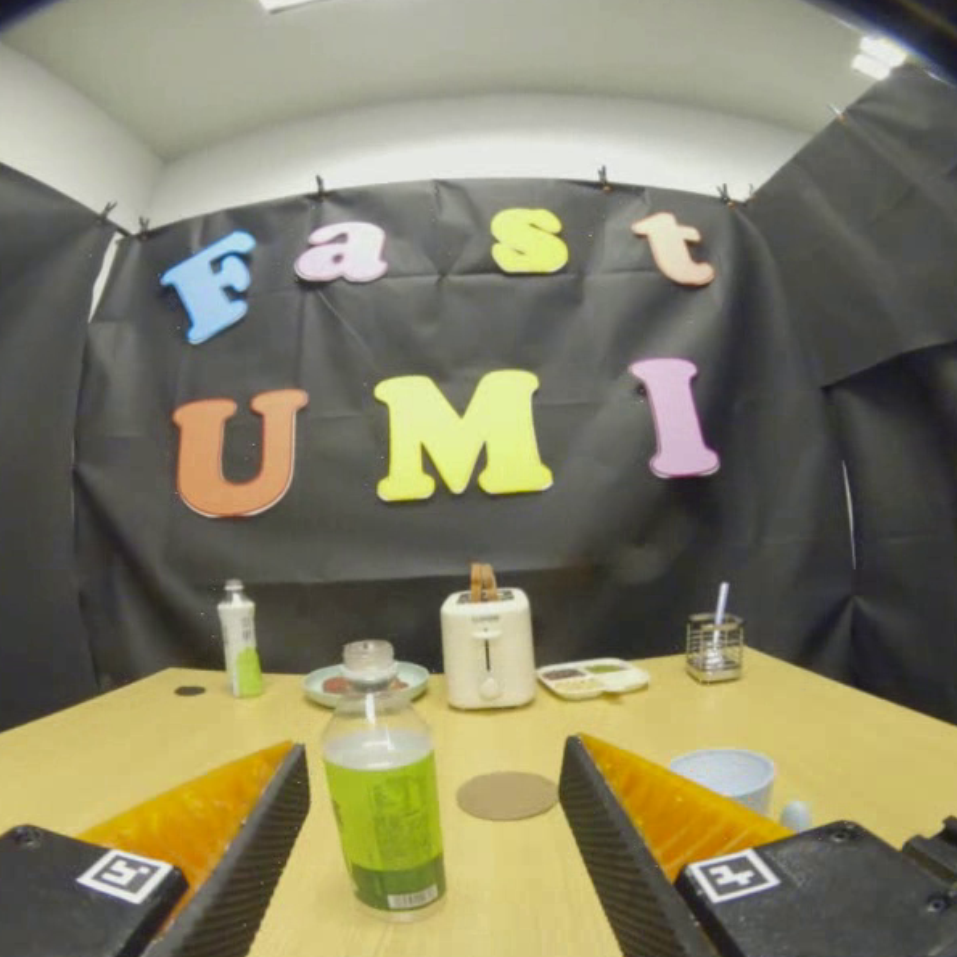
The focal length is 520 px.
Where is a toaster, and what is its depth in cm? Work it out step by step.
Pixel: (488, 647)
Endpoints: (442, 653), (532, 645)
Size in the image = √((532 - 442)² + (653 - 645)²) = 90 px
Actual size ≈ 12.2 cm
Distance from the camera = focal length × actual size / size in the image = 520 × 12.2 / 90 = 70.5 cm
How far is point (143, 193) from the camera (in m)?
1.149
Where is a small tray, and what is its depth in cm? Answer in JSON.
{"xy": [594, 677], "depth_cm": 72.6}
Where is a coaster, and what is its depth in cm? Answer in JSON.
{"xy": [507, 795], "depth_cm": 40.9}
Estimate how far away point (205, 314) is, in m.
1.070
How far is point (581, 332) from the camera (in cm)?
100.3
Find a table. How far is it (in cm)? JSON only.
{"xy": [28, 766], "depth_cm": 38.7}
